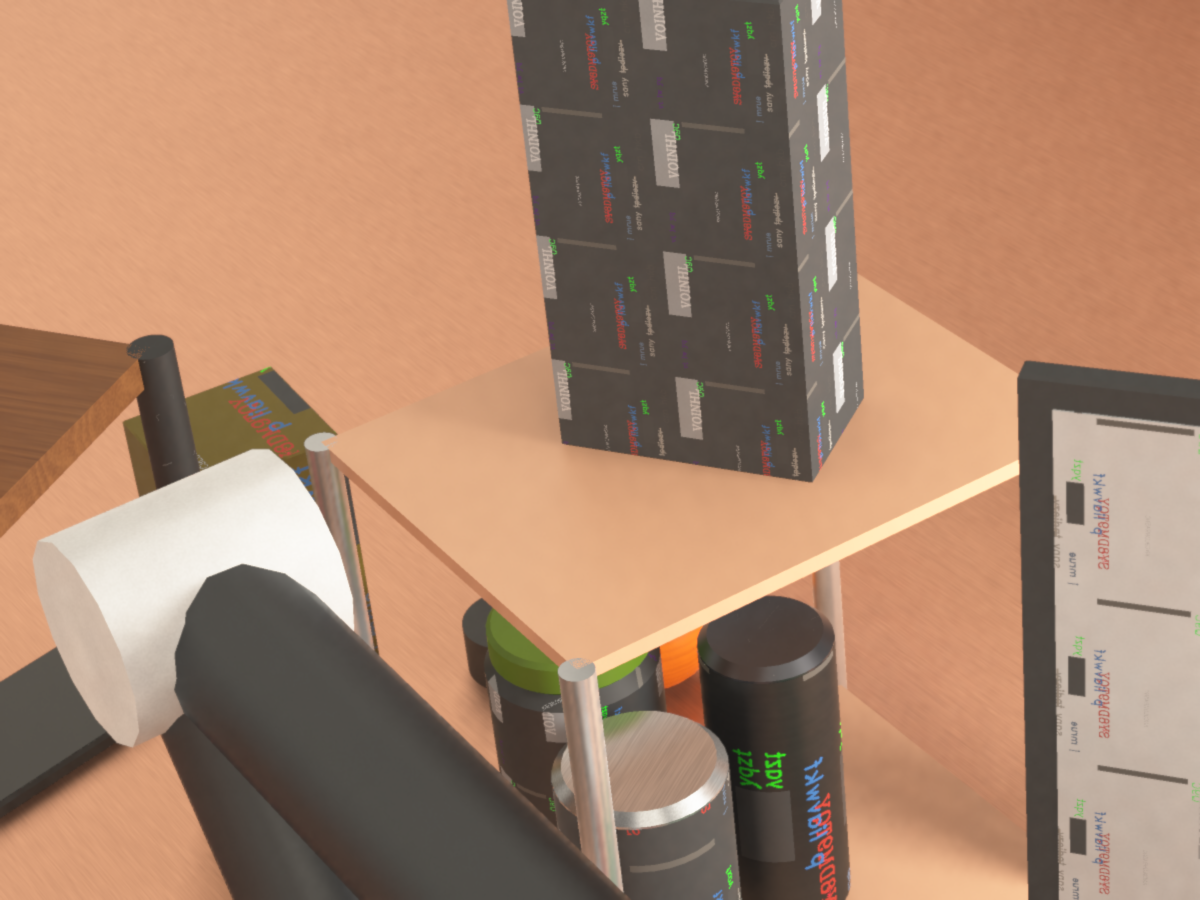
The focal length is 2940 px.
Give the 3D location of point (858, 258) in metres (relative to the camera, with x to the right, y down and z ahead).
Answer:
(0.143, -0.106, 1.632)

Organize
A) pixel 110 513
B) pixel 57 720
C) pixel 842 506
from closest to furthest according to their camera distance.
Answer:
pixel 110 513 → pixel 842 506 → pixel 57 720

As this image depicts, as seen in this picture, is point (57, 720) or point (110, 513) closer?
point (110, 513)

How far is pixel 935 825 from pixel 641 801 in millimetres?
202

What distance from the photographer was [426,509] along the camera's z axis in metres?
1.056

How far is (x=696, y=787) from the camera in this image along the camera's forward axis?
3.523 feet

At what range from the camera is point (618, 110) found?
3.247 feet

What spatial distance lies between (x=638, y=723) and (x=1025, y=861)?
7.75 inches

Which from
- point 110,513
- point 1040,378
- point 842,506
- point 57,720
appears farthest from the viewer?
point 57,720

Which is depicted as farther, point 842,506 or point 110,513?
point 842,506

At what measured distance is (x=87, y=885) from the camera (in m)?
1.256

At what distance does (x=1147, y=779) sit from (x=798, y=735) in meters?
0.348

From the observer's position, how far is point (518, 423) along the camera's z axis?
109.7 centimetres

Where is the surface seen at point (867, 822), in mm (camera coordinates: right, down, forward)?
(112, 156, 1232)

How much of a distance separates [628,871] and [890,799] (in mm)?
200

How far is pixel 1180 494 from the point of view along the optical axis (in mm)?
730

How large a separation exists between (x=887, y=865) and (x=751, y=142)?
365 millimetres

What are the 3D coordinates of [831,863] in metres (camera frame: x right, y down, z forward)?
(0.092, 0.164, 1.169)

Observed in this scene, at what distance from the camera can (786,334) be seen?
101.4 cm

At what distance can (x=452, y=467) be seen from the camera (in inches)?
42.40

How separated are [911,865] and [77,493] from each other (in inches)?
20.47

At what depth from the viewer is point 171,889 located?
1249 mm
